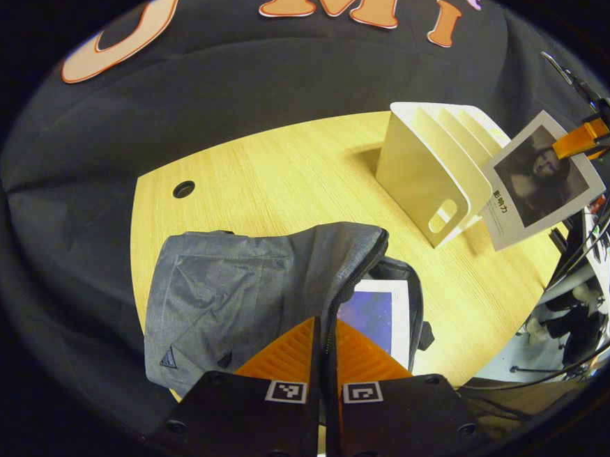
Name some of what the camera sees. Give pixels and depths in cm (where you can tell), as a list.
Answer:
- blue-covered book (374, 313)
- wooden table (294, 177): 46.7 cm
- white bookshelf (427, 171): 30.9 cm
- grey schoolbag (238, 289): 29.2 cm

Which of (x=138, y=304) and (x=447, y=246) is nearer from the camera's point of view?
(x=138, y=304)

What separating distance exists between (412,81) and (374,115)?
21.1 centimetres

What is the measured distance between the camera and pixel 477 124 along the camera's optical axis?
0.352 metres

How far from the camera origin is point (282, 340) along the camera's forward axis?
0.108 metres

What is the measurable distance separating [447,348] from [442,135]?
428 millimetres

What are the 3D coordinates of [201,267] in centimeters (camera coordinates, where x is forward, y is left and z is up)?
(30.2, 15.6, -6.4)

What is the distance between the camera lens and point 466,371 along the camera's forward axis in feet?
0.716

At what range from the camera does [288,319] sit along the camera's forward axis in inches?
10.78

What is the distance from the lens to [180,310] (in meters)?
0.258

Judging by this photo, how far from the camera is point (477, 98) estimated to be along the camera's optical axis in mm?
659

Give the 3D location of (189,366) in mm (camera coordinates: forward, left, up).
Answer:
(212, 159, -205)

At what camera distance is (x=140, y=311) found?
28.7 cm

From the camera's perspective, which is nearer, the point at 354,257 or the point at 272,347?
the point at 272,347

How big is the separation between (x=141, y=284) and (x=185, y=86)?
47.4 cm

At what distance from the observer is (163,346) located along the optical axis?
220 millimetres

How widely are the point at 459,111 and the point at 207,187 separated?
0.642 meters

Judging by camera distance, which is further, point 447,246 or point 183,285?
point 447,246
